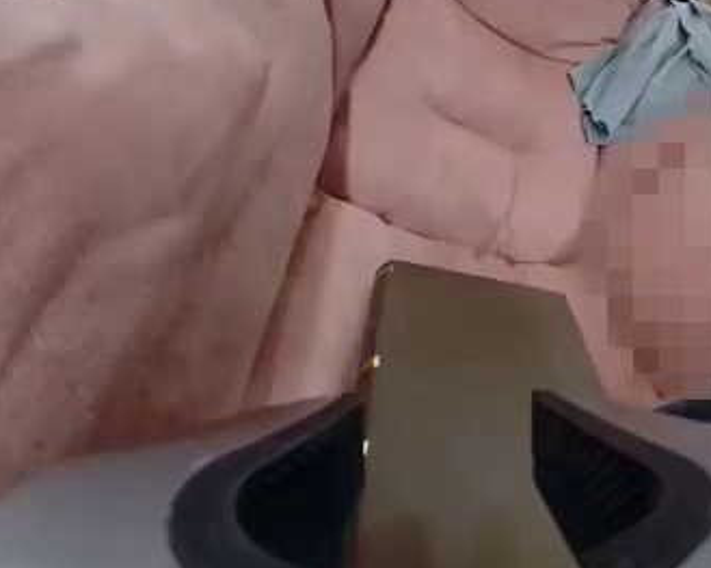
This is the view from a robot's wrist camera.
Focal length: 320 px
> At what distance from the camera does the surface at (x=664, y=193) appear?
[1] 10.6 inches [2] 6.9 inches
[1] 10.6 inches
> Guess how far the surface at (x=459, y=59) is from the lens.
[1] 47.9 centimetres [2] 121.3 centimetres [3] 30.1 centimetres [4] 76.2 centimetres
[3] 30.1 centimetres
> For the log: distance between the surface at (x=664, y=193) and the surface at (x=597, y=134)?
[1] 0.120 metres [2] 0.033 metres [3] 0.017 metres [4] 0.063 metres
[1] 0.120 metres
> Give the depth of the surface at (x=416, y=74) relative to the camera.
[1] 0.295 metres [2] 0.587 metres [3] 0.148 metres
[1] 0.295 metres
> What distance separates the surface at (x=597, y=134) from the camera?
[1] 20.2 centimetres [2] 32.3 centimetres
[2] 32.3 centimetres
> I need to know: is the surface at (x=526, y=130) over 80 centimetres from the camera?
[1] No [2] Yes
[1] No
